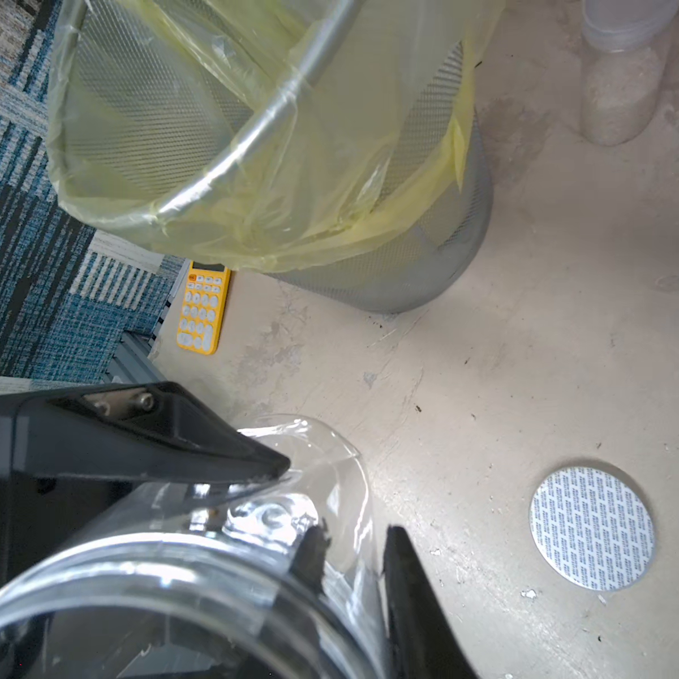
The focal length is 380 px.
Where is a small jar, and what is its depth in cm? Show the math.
Position in the image: (620, 93)
Edges: (581, 72), (663, 73)
Apparent span = sqrt((663 - 581)^2 + (73 - 72)^2) = 82 px
Actual span ≈ 5.8 cm
Depth = focal length * actual span / apparent span = 380 * 5.8 / 82 = 26.9 cm
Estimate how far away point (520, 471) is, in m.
0.33
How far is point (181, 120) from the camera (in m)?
0.31
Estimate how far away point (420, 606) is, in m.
0.07
